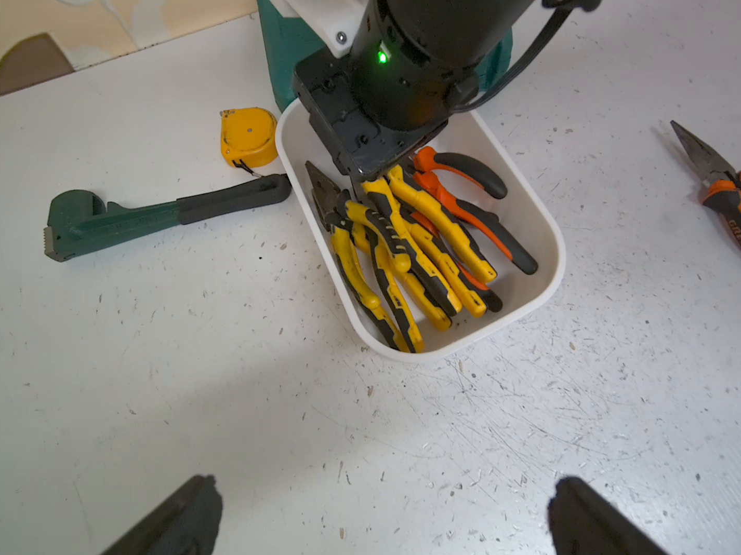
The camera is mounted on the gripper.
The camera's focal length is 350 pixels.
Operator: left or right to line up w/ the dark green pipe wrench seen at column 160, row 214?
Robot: Left
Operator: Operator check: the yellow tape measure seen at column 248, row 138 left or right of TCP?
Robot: Left
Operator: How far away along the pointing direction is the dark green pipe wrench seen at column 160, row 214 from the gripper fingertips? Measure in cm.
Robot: Around 26.3 centimeters
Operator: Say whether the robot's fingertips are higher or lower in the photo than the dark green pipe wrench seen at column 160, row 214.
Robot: Lower
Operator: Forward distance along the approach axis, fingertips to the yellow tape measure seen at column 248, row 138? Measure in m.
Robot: Around 0.315 meters
